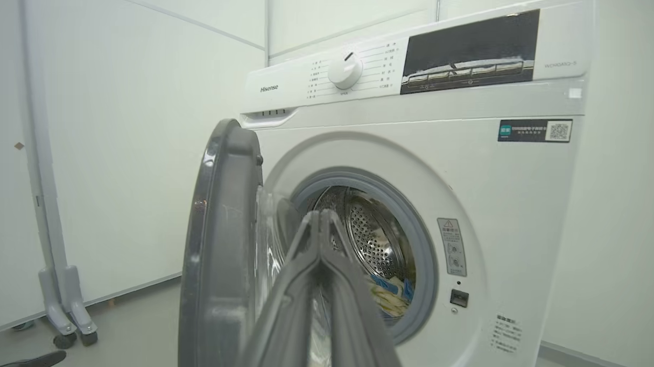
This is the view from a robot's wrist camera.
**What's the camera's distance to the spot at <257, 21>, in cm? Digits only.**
121

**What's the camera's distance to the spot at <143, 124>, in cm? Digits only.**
103

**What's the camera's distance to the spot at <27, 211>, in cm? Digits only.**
78

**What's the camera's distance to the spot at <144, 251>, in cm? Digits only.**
110

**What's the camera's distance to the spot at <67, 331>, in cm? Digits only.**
82

